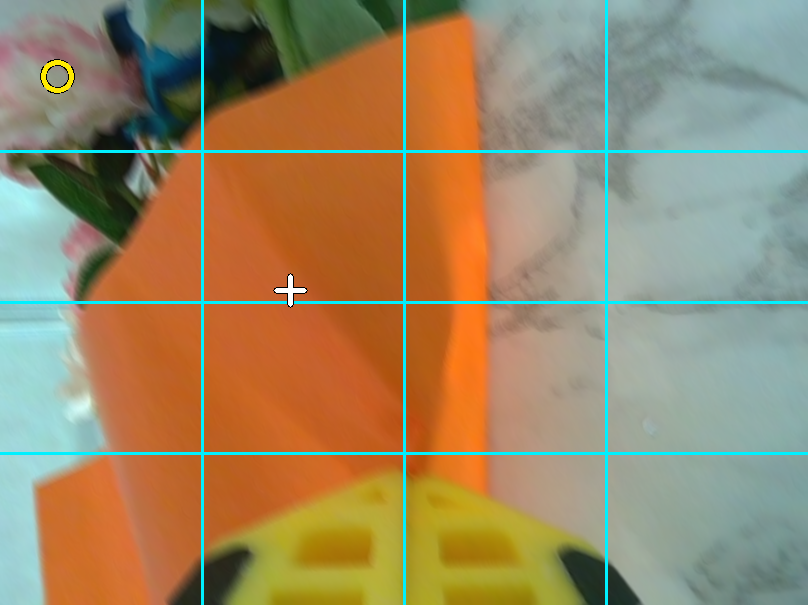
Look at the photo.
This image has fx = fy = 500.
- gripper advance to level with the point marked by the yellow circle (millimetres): 108
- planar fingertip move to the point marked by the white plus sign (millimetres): left: 32; up: 18
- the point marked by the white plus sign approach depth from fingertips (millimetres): 57
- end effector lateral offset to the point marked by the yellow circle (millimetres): left: 116
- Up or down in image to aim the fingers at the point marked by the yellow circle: up
